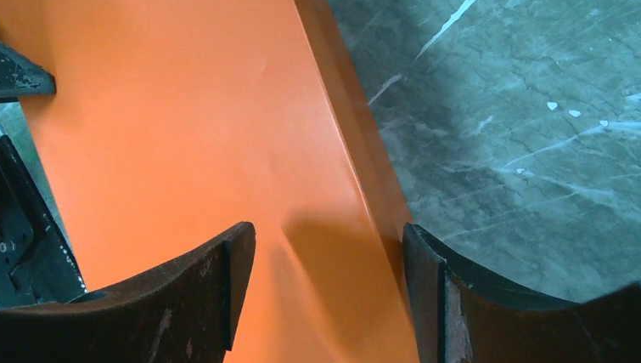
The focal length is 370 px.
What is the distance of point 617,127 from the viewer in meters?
0.165

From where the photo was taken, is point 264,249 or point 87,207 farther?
point 87,207

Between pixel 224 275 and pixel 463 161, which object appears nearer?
pixel 224 275

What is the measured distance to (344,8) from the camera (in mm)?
225

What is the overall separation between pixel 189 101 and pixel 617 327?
185 mm

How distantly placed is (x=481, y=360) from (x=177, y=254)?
0.166m

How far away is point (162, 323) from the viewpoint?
0.078 meters

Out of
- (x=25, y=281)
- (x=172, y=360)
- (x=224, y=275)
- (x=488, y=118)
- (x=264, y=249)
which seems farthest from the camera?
(x=25, y=281)

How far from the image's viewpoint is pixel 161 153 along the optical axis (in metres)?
0.197

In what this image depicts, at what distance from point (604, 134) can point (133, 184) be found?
0.243 metres

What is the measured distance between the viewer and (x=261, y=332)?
173 mm

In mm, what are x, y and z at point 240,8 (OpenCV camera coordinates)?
(-36, -78, 169)

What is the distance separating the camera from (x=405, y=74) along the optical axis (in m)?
0.209

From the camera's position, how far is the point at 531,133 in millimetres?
181

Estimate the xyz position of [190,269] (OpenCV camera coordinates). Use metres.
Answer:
(-0.034, 0.023, 0.097)

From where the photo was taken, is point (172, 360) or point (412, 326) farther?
point (412, 326)

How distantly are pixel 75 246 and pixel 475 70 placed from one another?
0.849ft

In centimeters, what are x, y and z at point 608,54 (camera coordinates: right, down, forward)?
(13.7, -6.0, 16.6)

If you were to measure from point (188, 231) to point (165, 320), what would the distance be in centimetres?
11.7

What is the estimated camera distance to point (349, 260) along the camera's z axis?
15.0cm

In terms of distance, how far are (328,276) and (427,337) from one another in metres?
0.055

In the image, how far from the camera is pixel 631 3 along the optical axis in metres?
0.162

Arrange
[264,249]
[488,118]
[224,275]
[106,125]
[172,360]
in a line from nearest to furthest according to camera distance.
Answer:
[172,360] < [224,275] < [264,249] < [488,118] < [106,125]
